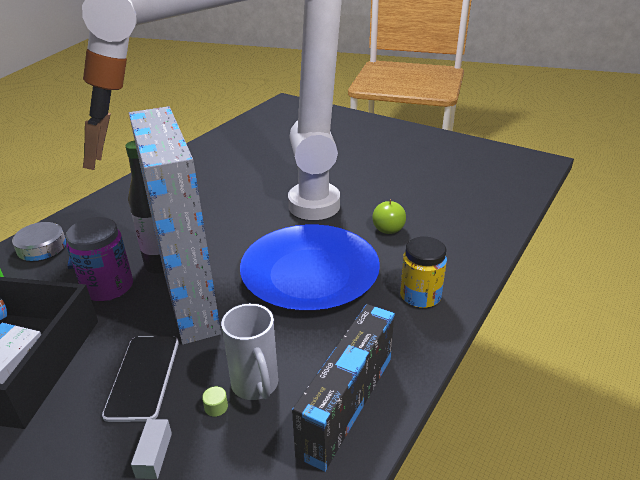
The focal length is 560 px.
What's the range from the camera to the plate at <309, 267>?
38.4 inches
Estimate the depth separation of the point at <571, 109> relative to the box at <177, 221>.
99.6 inches
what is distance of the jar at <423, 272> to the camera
33.3 inches
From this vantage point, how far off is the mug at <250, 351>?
27.4 inches
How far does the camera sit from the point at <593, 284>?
77.2 inches
